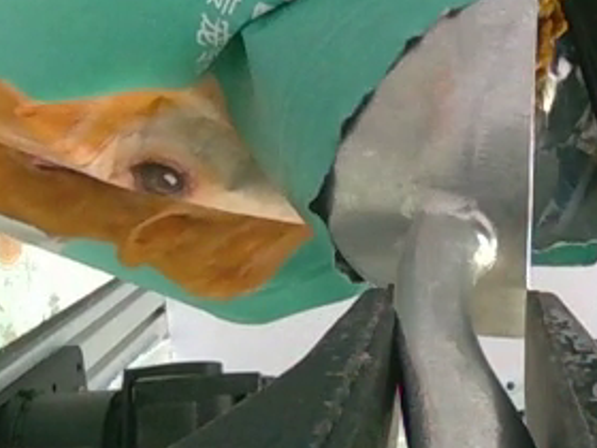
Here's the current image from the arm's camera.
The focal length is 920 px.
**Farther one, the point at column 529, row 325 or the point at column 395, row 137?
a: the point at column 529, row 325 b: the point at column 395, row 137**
b

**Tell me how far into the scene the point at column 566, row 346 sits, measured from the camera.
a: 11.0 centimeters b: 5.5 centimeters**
a

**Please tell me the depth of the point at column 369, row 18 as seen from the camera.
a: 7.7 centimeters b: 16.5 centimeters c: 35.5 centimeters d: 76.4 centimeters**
b

